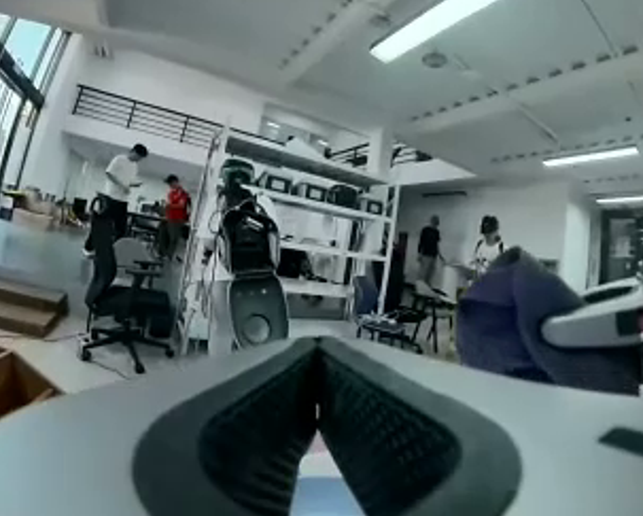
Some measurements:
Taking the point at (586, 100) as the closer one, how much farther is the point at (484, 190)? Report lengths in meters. 2.52 m
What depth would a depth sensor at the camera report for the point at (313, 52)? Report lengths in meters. 2.52 m
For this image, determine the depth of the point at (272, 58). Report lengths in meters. 2.90 m
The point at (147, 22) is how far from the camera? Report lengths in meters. 2.34 m
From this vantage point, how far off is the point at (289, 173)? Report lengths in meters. 2.94 m
